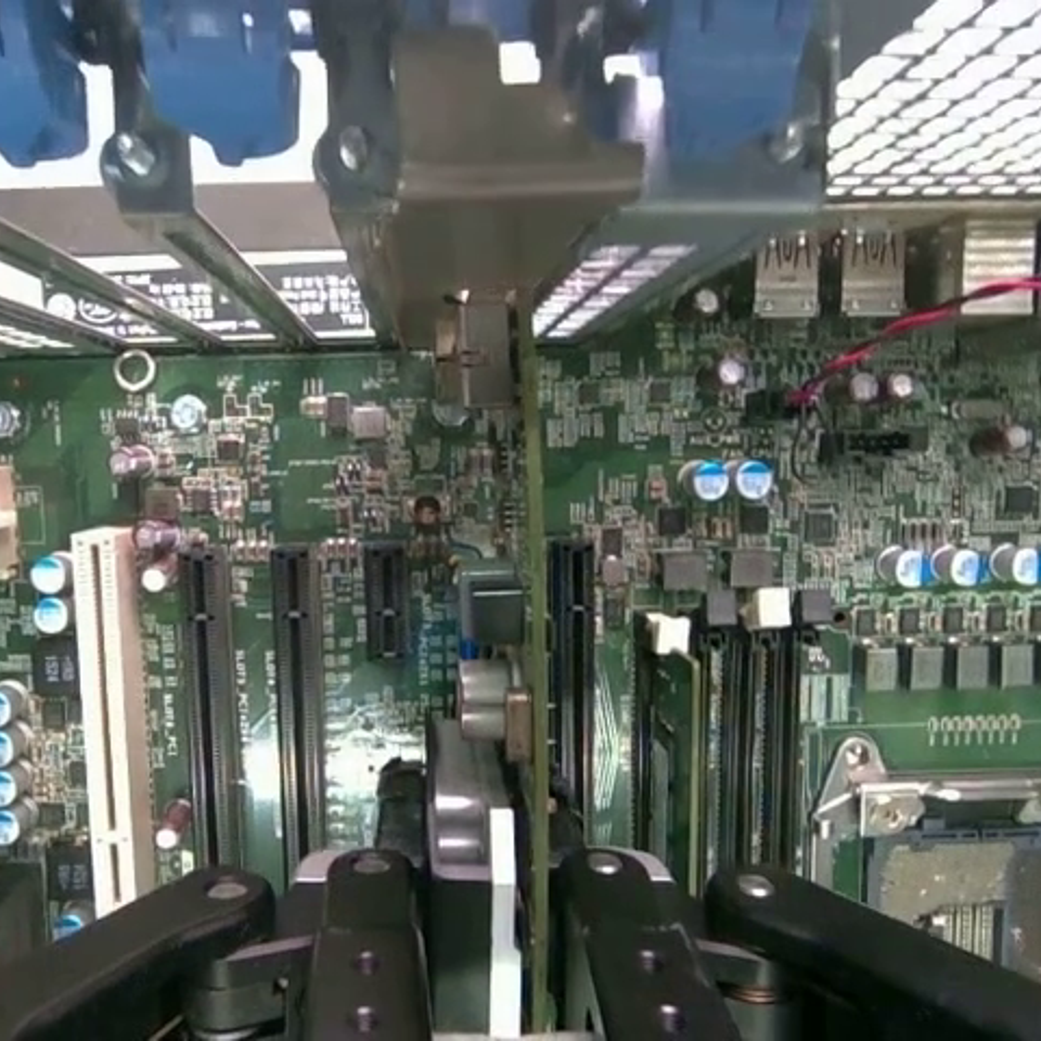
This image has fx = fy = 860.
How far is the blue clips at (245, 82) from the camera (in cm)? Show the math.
True size ≈ 1.2 cm
Edge pixels: (148, 82), (298, 82)
Size in the image = 298 - 148 = 150 px
Distance from the camera = focal length × true size / size in the image = 860 × 1.2 / 150 = 6.9 cm
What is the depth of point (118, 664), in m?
0.184
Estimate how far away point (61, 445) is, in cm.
19.0
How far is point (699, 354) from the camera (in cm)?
18.9
